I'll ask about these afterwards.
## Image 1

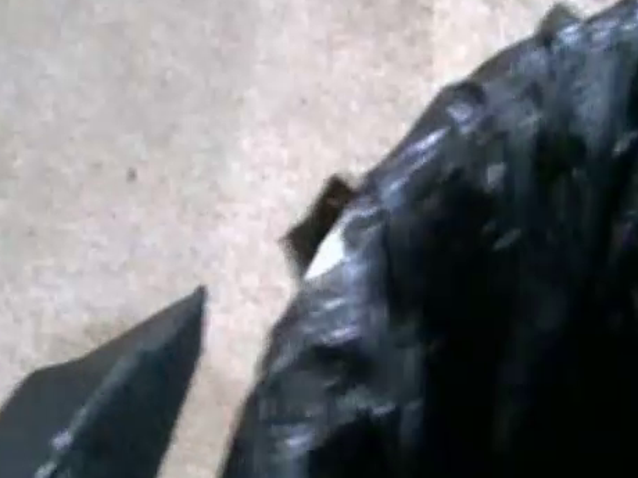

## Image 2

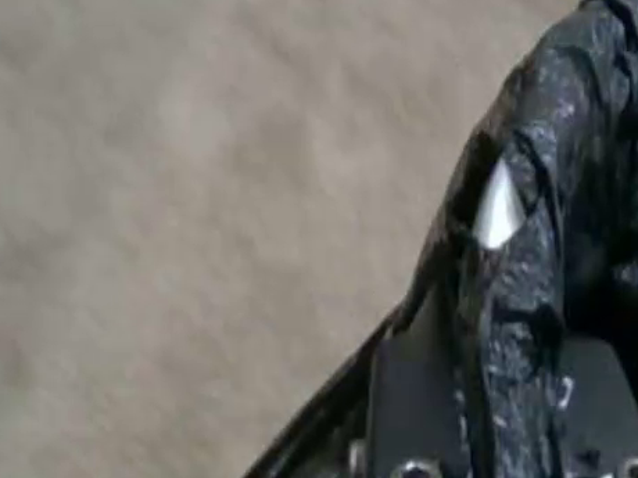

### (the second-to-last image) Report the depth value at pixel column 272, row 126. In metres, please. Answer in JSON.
{"result_m": 0.495}

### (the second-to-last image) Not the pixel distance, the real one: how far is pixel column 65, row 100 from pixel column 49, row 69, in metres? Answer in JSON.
{"result_m": 0.025}

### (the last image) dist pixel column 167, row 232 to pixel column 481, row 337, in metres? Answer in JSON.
{"result_m": 0.484}

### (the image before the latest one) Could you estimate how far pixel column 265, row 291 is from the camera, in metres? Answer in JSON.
{"result_m": 0.429}

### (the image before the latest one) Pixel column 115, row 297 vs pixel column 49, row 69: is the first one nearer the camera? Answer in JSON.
{"result": true}

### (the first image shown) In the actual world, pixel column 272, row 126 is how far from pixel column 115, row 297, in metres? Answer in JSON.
{"result_m": 0.143}

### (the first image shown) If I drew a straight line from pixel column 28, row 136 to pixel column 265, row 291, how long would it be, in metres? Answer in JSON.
{"result_m": 0.174}

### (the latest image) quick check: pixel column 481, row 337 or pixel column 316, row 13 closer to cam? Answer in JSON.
{"result": "pixel column 481, row 337"}

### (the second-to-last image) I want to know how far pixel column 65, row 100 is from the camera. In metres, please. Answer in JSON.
{"result_m": 0.489}

